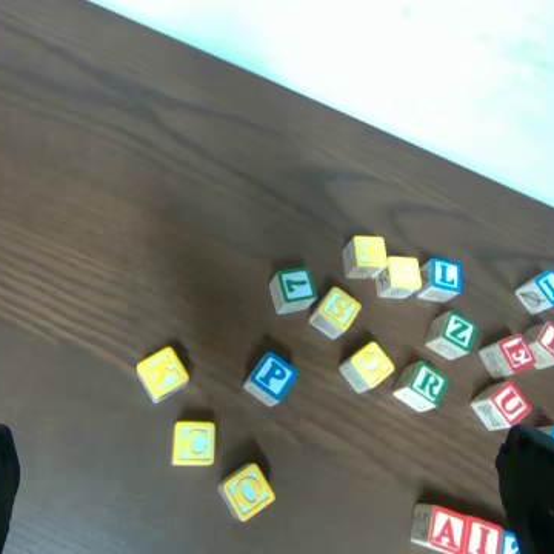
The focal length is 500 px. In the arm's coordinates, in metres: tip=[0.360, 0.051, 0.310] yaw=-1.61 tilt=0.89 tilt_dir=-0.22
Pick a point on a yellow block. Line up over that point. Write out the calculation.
Yellow block: pixel (163, 376)
Where the gripper would land: (159, 485)
Gap right in the picture ≈ -0.005 m
Gap up in the picture ≈ 0.077 m
Picture right, in the arm's axes = (cos(yaw), sin(yaw)) = (cos(-1.61), sin(-1.61)) = (-0.039, -0.999)
Picture up, in the arm's axes = (-sin(yaw), cos(yaw)) = (0.999, -0.039)
Move = gap right × picture right + gap up × picture up = -0.005 × (-0.039, -0.999) + 0.077 × (0.999, -0.039) = (0.077, 0.002) m
Target = tip + move = (0.360, 0.051) + (0.077, 0.002) = (0.437, 0.053) m
Distance to move = √(0.077² + 0.002²) = 0.077 m
Lined up before the move (within 0.02 m)? 0.077 ≥ 0.02, so no
